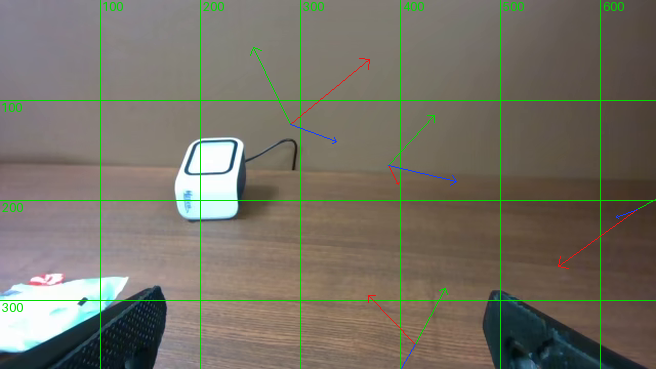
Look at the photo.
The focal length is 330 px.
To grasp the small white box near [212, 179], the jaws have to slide left.
